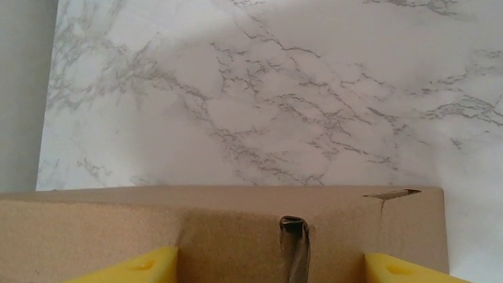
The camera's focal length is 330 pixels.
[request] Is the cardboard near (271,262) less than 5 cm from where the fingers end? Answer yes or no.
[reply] yes
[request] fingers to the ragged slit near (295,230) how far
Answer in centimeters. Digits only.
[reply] 2.6
